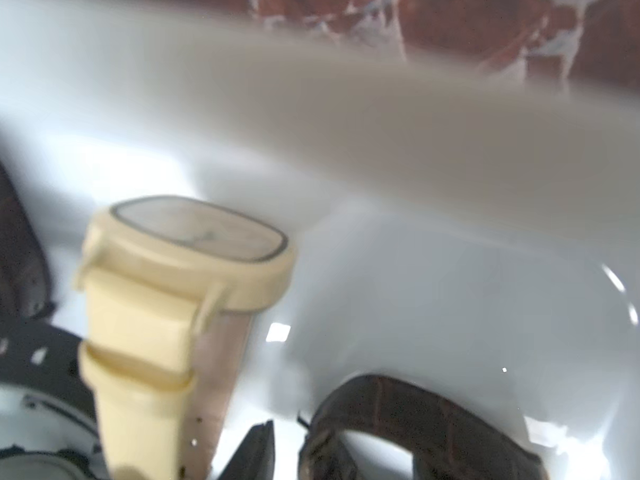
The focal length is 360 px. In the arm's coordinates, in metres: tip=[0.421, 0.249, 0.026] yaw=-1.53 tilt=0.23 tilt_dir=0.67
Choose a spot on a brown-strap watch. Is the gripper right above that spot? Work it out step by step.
Brown-strap watch: at (444, 438)
Where the gripper would land: (340, 443)
Offset right in the picture ≈ 0.025 m
Offset up in the picture ≈ 0.015 m
Picture right, in the arm's axes = (cos(yaw), sin(yaw)) = (cos(-1.53), sin(-1.53)) = (0.041, -0.999)
Picture up, in the arm's axes = (-sin(yaw), cos(yaw)) = (0.999, 0.041)
Move = offset right × picture right + offset up × picture up = 0.025 × (0.041, -0.999) + 0.015 × (0.999, 0.041) = (0.016, -0.024) m
New position = tip + move = (0.421, 0.249) + (0.016, -0.024) = (0.437, 0.225) m
Distance to move = √(0.016² + (-0.024)²) = 0.029 m
Lined up (within 0.02 m)? 0.029 ≥ 0.02, so no
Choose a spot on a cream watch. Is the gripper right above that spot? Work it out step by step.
Cream watch: at (190, 278)
Where the gripper would land: (340, 443)
Offset right in the picture ≈ -0.018 m
Offset up in the picture ≈ 0.056 m
Picture right, in the arm's axes = (cos(yaw), sin(yaw)) = (cos(-1.53), sin(-1.53)) = (0.041, -0.999)
Picture up, in the arm's axes = (-sin(yaw), cos(yaw)) = (0.999, 0.041)
Move = offset right × picture right + offset up × picture up = -0.018 × (0.041, -0.999) + 0.056 × (0.999, 0.041) = (0.055, 0.020) m
New position = tip + move = (0.421, 0.249) + (0.055, 0.020) = (0.476, 0.269) m
Distance to move = √(0.055² + 0.020²) = 0.059 m
Lined up (within 0.02 m)? 0.059 ≥ 0.02, so no
